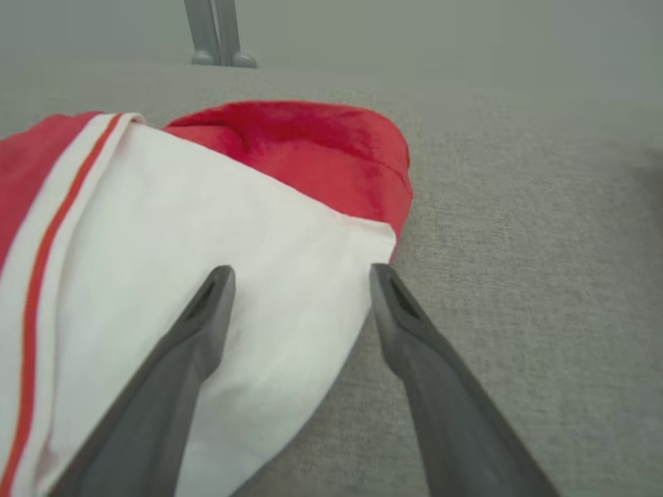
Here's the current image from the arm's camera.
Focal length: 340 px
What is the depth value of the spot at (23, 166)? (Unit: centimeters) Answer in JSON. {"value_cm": 11.0}
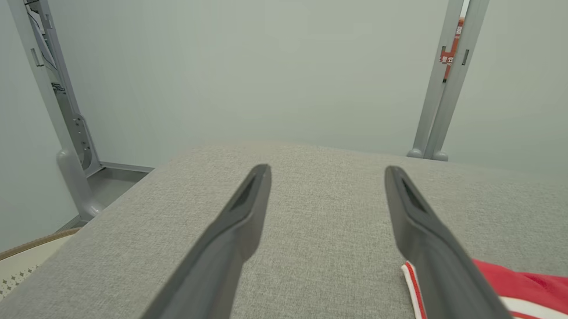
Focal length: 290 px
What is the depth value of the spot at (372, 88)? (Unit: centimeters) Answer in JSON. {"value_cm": 67.5}
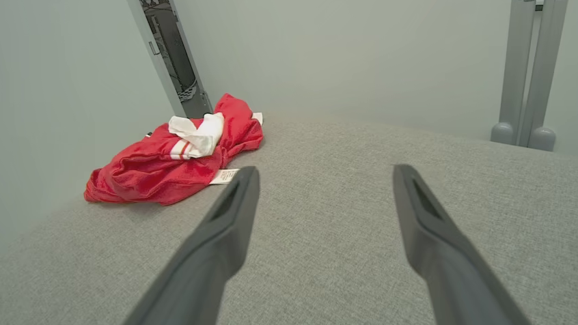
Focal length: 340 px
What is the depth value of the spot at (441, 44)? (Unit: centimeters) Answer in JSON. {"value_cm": 62.6}
